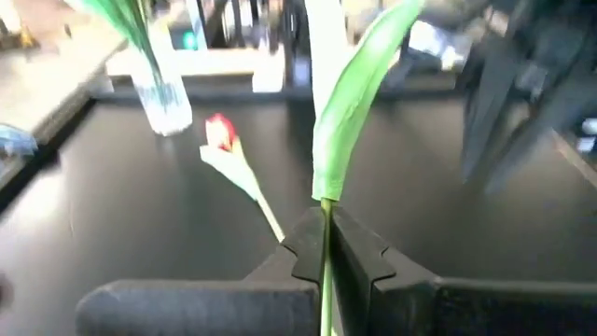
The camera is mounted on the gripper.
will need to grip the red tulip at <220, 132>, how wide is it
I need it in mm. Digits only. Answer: 47
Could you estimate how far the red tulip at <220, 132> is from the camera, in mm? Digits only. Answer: 415
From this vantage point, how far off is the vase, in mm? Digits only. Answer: 414
